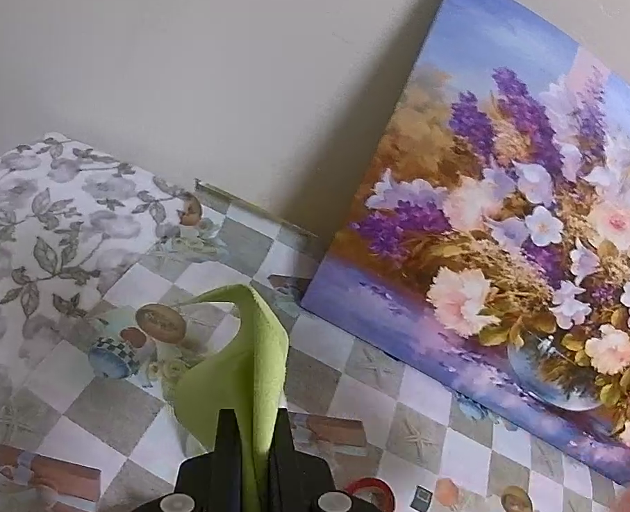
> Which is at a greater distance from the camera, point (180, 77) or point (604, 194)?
point (180, 77)
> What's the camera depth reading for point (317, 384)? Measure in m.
0.403 m
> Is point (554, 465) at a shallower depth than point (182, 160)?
yes
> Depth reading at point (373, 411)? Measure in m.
0.402 m
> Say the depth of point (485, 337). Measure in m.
0.433 m
